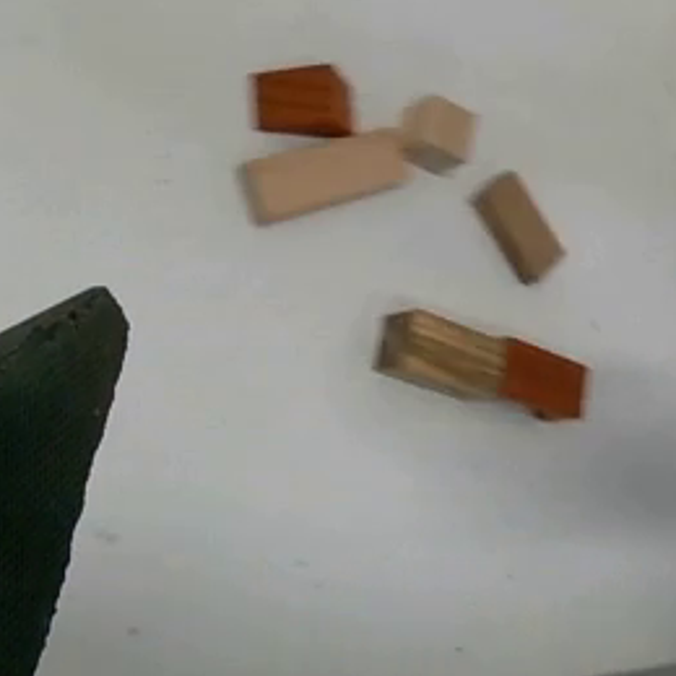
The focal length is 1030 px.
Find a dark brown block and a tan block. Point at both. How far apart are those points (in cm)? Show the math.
Dark brown block: pixel (295, 100), depth ≈ 50.0 cm
Tan block: pixel (302, 180), depth ≈ 49.4 cm
Difference in the image plane ≈ 4.0 cm
Depth difference = 50.0 - 49.4 = 0.6 cm
Distance = √(difference in the image plane² + depth difference²) = √(4.0² + 0.6²) = 4.0 cm
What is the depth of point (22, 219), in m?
0.42
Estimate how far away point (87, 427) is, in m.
0.14
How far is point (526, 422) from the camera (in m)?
0.56
